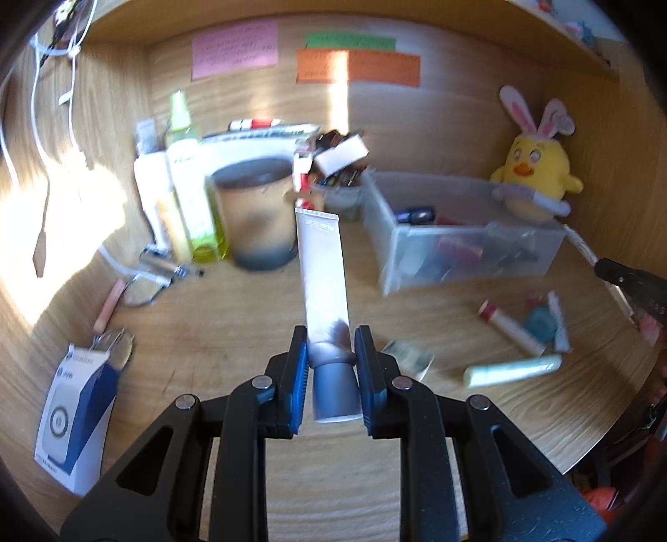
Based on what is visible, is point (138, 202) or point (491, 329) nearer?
point (491, 329)

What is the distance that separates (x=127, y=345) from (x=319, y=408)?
235 millimetres

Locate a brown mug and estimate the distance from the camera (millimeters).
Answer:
(254, 217), 243 millimeters

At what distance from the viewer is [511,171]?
37.8 cm

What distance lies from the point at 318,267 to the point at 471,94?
18.98 inches

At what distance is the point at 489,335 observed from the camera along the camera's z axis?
0.690 ft

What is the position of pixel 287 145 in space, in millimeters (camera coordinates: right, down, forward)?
(-53, -148, 273)

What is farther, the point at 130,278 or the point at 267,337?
the point at 130,278

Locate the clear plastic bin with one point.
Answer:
[467, 246]

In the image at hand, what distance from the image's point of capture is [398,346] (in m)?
0.198

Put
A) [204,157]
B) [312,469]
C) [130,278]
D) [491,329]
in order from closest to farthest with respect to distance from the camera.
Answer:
1. [312,469]
2. [491,329]
3. [204,157]
4. [130,278]

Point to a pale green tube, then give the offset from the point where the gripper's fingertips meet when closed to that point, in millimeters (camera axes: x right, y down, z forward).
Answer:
(511,370), offset (148, 48, 32)

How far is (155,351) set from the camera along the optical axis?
7.87 inches

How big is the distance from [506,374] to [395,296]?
13.6 centimetres

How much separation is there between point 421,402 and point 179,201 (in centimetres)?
30.4

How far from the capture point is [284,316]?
9.49 inches

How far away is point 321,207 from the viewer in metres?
0.249

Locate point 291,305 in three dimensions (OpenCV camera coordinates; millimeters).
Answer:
(-41, 35, 252)

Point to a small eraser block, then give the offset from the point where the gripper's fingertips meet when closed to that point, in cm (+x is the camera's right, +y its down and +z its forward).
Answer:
(409, 355), offset (6.1, 3.2, 6.1)

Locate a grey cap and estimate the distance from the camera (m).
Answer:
[336, 393], 0.092 m

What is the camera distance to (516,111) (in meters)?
0.336

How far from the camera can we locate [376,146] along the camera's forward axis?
0.414 meters
